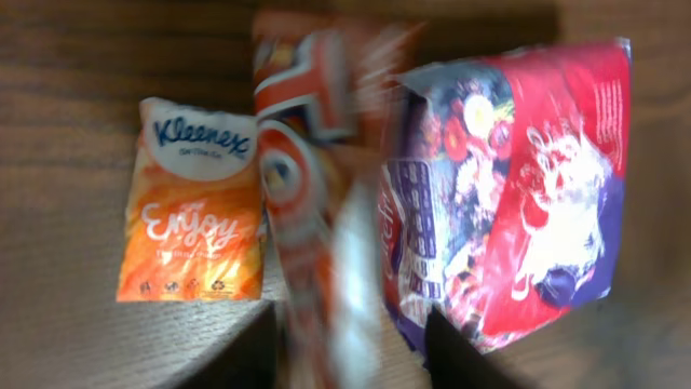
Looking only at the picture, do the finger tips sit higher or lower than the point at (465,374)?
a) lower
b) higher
b
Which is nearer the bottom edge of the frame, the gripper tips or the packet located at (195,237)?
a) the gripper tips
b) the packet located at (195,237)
a
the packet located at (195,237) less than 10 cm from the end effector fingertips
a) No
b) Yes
b
